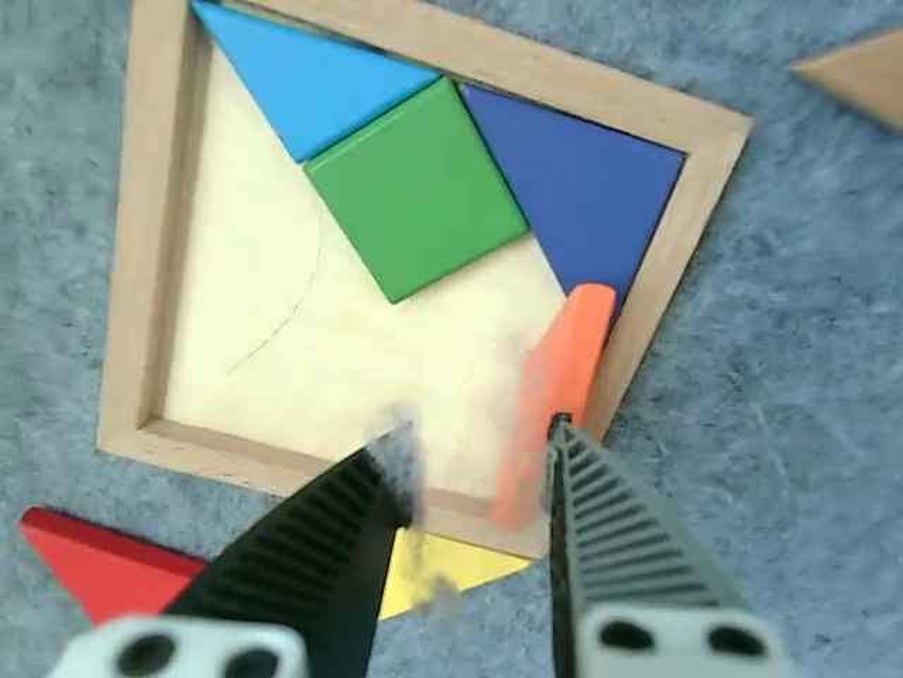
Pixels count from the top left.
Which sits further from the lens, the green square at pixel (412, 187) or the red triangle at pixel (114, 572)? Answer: The more distant is the red triangle.
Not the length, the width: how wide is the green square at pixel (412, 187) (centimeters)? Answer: Probably around 3.3 cm.
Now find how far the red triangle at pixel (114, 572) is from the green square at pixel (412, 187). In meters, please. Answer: About 0.138 m apart.
